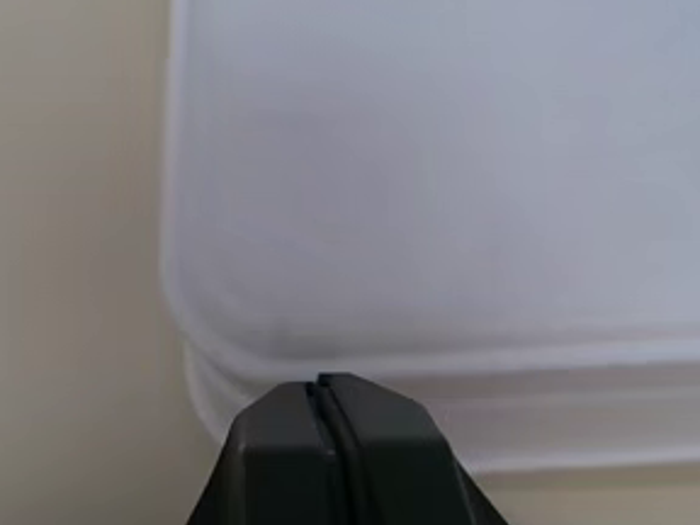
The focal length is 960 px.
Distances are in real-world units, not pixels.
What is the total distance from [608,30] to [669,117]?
0.056 ft

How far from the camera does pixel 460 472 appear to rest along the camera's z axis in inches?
2.82

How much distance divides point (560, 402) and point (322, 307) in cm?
2.7

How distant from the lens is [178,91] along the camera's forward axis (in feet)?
0.39

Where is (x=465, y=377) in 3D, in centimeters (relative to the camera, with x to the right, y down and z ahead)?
(1.1, 1.2, 9.7)

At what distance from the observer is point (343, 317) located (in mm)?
97

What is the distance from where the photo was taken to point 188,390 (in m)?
0.12

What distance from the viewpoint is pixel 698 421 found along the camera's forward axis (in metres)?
0.11

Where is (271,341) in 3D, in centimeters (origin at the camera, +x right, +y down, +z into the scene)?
(-0.8, 0.8, 9.6)

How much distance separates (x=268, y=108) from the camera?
116 mm

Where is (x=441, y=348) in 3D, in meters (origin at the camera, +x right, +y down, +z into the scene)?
(0.009, 0.009, 0.096)

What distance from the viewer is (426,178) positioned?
10.9 cm

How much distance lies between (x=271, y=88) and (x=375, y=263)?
3.0 cm

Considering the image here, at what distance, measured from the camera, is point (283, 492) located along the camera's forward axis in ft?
0.22

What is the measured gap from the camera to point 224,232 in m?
0.10

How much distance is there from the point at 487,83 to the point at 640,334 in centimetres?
3.8

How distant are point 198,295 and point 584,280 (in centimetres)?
4.0
